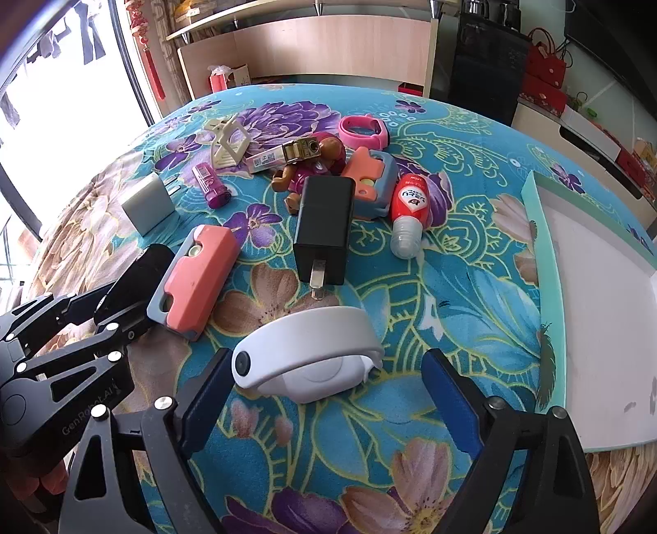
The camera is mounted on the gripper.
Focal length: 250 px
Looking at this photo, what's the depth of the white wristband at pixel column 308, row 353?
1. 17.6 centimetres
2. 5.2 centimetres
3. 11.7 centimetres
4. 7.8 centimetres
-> 4. 7.8 centimetres
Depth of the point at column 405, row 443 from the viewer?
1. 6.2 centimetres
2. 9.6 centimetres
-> 2. 9.6 centimetres
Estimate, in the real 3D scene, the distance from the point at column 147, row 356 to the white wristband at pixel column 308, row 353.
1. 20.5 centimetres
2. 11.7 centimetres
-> 2. 11.7 centimetres
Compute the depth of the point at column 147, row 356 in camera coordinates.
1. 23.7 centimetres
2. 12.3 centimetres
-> 2. 12.3 centimetres
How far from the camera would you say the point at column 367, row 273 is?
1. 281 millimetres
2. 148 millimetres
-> 2. 148 millimetres
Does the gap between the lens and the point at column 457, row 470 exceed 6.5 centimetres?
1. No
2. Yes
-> 2. Yes
